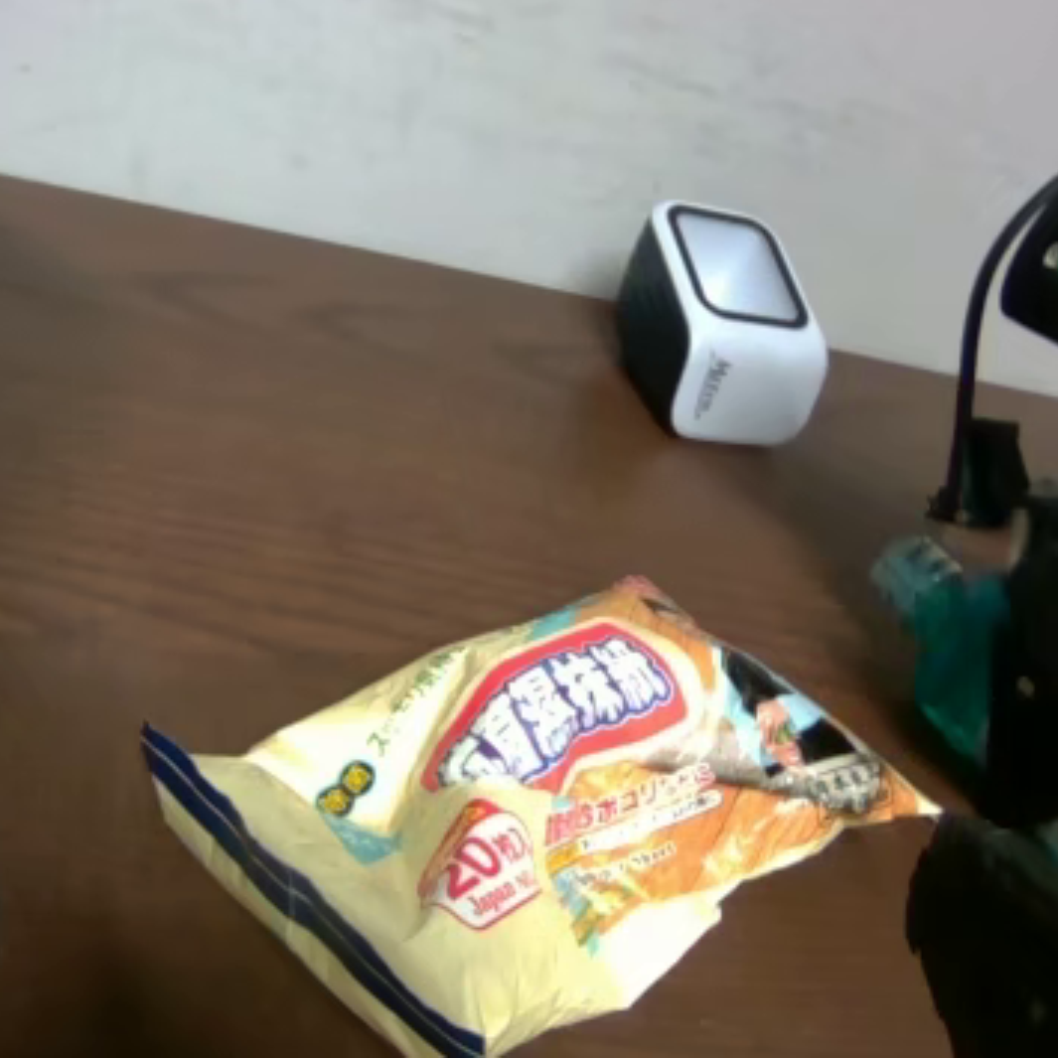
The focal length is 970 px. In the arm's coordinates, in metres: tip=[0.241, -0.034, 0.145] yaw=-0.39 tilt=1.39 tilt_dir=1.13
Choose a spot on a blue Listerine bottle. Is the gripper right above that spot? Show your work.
Blue Listerine bottle: pixel (952, 606)
Where the gripper would land: below the image
Gap right in the image ≈ 0.234 m
Gap up in the image ≈ 0.224 m
Image right, in the arm's axes = (cos(yaw), sin(yaw)) = (cos(-0.39), sin(-0.39)) = (0.925, -0.380)
Image up, in the arm's axes = (-sin(yaw), cos(yaw)) = (0.380, 0.925)
Move = gap right × image right + gap up × image up = 0.234 × (0.925, -0.380) + 0.224 × (0.380, 0.925) = (0.302, 0.118) m
Target = tip + move = (0.241, -0.034) + (0.302, 0.118) = (0.543, 0.084) m
Distance to move = √(0.302² + 0.118²) = 0.324 m
Lined up (within 0.02 m)? 0.324 ≥ 0.02, so no
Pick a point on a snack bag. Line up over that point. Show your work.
Snack bag: pixel (487, 835)
Where the gripper would land: below the image
Gap right in the image ≈ 0.042 m
Gap up in the image ≈ 0.089 m
Image right, in the arm's axes = (cos(yaw), sin(yaw)) = (cos(-0.39), sin(-0.39)) = (0.925, -0.380)
Image up, in the arm's axes = (-sin(yaw), cos(yaw)) = (0.380, 0.925)
Move = gap right × image right + gap up × image up = 0.042 × (0.925, -0.380) + 0.089 × (0.380, 0.925) = (0.073, 0.066) m
Target = tip + move = (0.241, -0.034) + (0.073, 0.066) = (0.314, 0.032) m
Distance to move = √(0.073² + 0.066²) = 0.098 m
Lined up before the move (within 0.02 m)? 0.098 ≥ 0.02, so no
